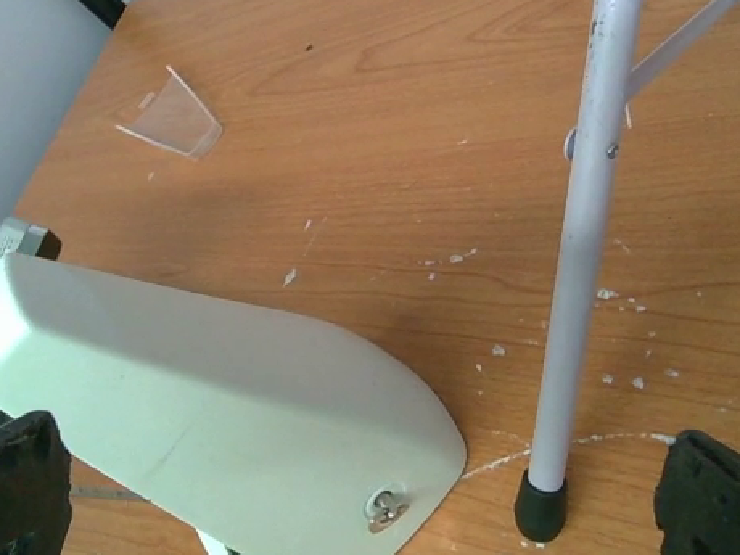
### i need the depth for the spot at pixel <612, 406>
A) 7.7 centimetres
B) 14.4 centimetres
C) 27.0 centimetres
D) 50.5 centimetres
C

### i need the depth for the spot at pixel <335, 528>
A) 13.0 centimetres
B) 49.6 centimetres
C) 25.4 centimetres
C

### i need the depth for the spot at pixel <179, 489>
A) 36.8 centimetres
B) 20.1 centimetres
B

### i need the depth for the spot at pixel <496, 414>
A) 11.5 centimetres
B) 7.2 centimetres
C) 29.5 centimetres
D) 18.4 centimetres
C

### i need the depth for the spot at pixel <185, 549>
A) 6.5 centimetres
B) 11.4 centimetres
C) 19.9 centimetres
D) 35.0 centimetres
D

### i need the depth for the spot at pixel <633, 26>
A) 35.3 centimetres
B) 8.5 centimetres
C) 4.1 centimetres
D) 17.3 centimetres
D

